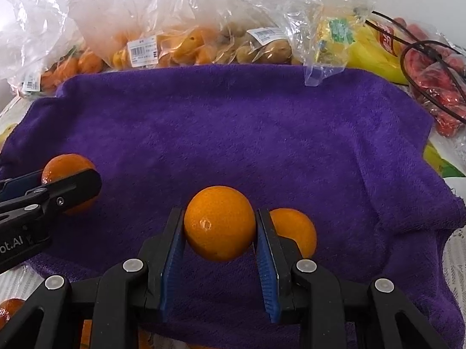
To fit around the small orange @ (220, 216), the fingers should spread 3 cm.
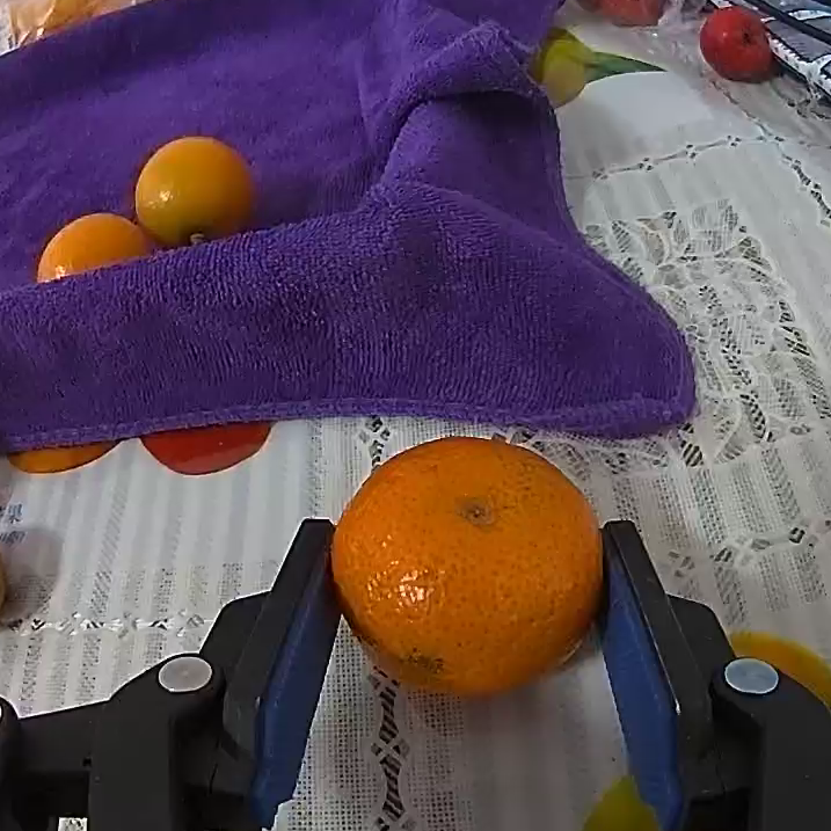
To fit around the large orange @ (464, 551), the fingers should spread 4 cm.
